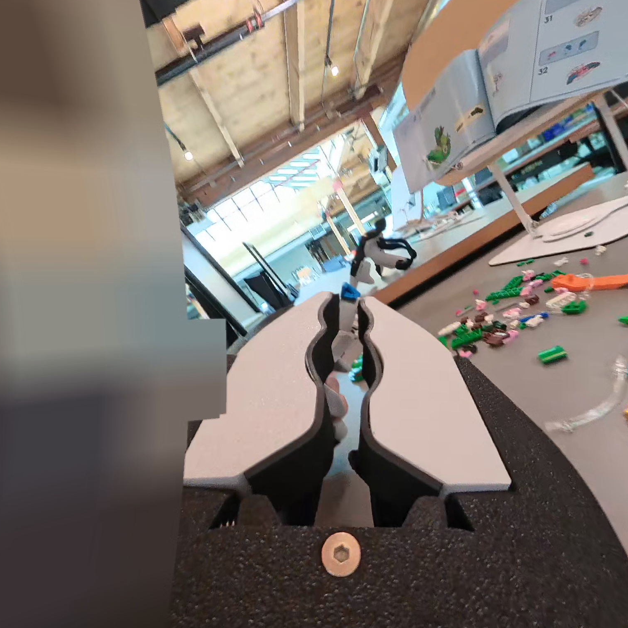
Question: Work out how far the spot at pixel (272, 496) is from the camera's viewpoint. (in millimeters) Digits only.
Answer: 67

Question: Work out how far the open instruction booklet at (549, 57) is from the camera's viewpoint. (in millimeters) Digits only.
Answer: 364

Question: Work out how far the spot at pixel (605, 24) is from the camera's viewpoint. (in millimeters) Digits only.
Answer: 327

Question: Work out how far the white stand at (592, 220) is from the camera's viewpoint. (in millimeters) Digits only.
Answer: 420

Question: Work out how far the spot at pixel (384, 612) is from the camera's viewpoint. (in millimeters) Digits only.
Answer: 42

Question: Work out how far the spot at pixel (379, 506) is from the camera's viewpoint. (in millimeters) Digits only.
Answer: 192

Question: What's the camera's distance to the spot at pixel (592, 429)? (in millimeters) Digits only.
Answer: 156

